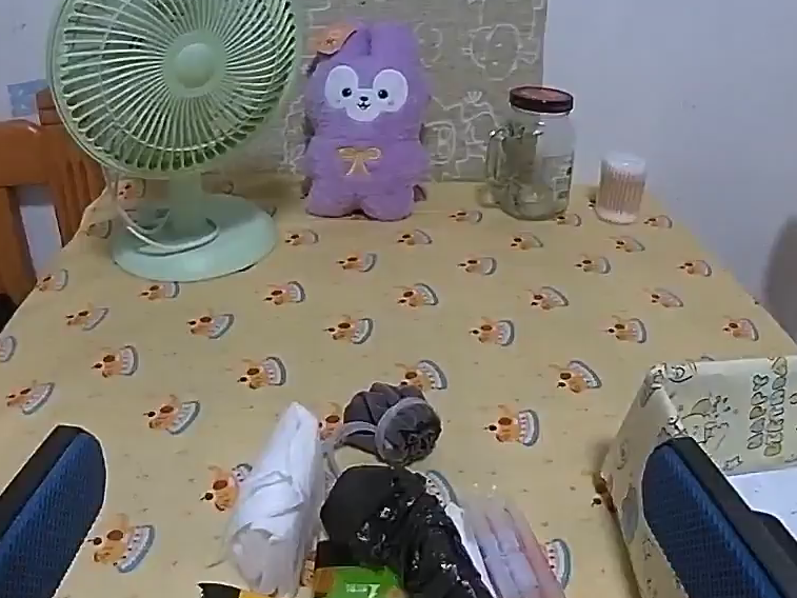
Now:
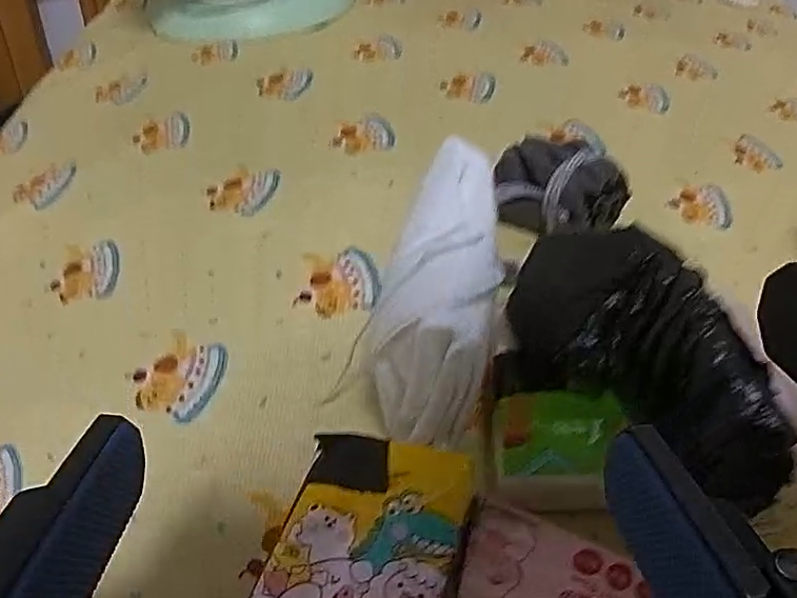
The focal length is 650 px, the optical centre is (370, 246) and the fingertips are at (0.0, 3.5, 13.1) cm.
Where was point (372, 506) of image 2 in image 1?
out of view
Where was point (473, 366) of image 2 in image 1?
[286, 551]
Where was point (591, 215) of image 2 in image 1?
[407, 445]
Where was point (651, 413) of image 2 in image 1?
[405, 582]
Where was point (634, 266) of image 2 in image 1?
[391, 493]
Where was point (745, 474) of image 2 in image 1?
out of view
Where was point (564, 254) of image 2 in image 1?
[357, 481]
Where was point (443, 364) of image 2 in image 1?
[267, 549]
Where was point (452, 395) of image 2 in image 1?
[276, 567]
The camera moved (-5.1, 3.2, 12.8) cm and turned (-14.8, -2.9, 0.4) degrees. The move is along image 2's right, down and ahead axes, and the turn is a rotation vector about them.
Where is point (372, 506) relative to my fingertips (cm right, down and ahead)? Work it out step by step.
Match in image 1: out of view, so can't triangulate
Depth ≈ 16.1 cm
Right of the camera ≈ 0.1 cm
Down from the camera ≈ 6.8 cm
From the fingertips = (right, down, depth) - fingertips = (0.1, 6.8, 16.1) - (0.0, 3.5, 13.1) = (0.1, 3.3, 3.0) cm
Between the fingers? no
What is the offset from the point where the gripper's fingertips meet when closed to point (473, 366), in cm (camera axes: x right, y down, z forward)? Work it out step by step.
Match in image 1: (286, 551)
Lens distortion: too large to triangulate
Depth ≈ 17.3 cm
Right of the camera = (x - centre x) · depth / focal length = (473 - 370) · 17.3 / 650 = 2.7 cm
Down from the camera = (y - centre y) · depth / focal length = (366 - 246) · 17.3 / 650 = 3.2 cm
From the fingertips = (right, down, depth) - fingertips = (2.7, 3.2, 17.3) - (0.0, 3.5, 13.1) = (2.7, -0.3, 4.2) cm
Between the fingers? no
